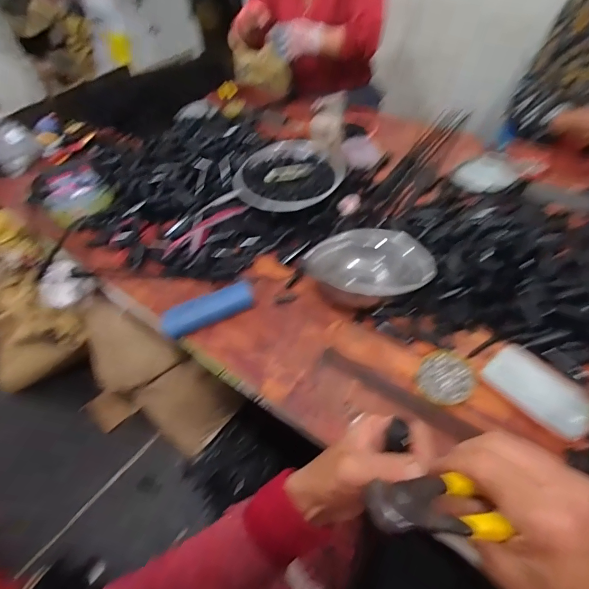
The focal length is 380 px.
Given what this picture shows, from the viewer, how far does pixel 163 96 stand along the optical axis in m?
1.519

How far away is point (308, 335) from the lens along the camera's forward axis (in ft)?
2.107

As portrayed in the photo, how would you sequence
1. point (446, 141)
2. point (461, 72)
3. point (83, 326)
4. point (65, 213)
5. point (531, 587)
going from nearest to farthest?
point (531, 587), point (65, 213), point (446, 141), point (83, 326), point (461, 72)

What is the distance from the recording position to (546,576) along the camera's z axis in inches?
7.95

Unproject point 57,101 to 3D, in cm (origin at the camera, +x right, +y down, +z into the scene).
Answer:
(-74.0, -60.4, 120.7)

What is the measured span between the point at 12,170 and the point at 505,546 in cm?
141.4

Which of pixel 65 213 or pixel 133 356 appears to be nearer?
pixel 65 213

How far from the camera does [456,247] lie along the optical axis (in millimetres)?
691

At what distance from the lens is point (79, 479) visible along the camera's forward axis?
1248mm

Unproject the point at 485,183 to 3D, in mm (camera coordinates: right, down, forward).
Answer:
(437, -253, 859)

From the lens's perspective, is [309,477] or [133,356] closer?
[309,477]

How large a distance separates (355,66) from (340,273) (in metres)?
0.912

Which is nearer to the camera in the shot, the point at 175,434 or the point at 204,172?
the point at 204,172

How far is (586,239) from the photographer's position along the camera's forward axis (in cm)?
72.4

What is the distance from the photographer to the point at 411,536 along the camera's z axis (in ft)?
1.869

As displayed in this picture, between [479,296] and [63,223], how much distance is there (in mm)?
890

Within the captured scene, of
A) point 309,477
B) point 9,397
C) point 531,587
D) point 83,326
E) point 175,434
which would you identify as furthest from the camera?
point 9,397

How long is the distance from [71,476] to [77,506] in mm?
99

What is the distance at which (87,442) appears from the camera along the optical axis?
1308 mm

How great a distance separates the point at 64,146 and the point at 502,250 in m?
1.276

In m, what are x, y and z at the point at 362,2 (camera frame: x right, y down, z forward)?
(0.212, -0.900, 1.185)

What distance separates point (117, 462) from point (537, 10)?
2.306m

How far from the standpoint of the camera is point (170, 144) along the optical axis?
0.976 m
